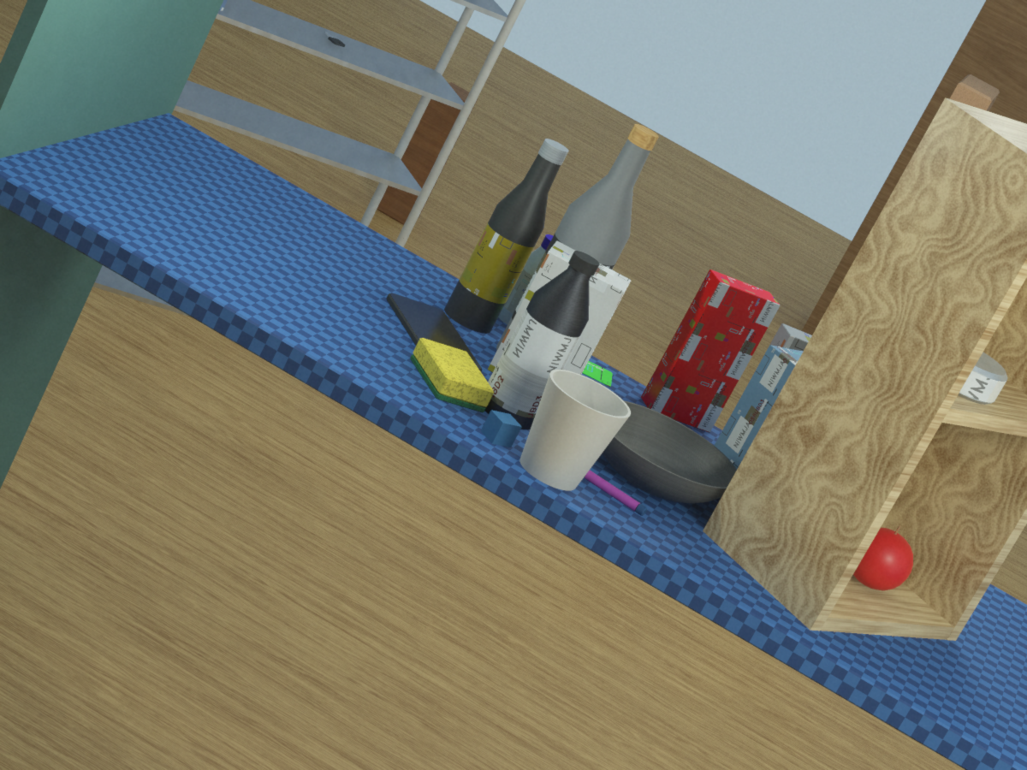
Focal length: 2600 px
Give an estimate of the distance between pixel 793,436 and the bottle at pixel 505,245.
0.46 m
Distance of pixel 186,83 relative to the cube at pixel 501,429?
1.84 m
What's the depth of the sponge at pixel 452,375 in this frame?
2.71 m
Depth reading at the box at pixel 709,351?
2.99 m
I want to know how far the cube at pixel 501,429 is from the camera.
2.66 m
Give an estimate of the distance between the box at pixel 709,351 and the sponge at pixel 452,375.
0.40 m
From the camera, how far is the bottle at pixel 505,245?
2.94 m
